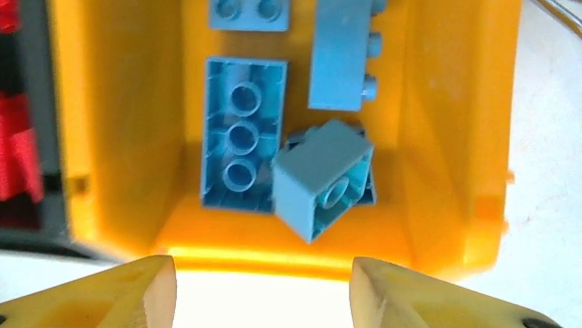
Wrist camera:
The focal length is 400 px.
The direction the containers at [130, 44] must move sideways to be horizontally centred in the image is right.
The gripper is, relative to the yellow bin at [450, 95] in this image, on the left.
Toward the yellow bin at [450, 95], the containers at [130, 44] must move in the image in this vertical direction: down.
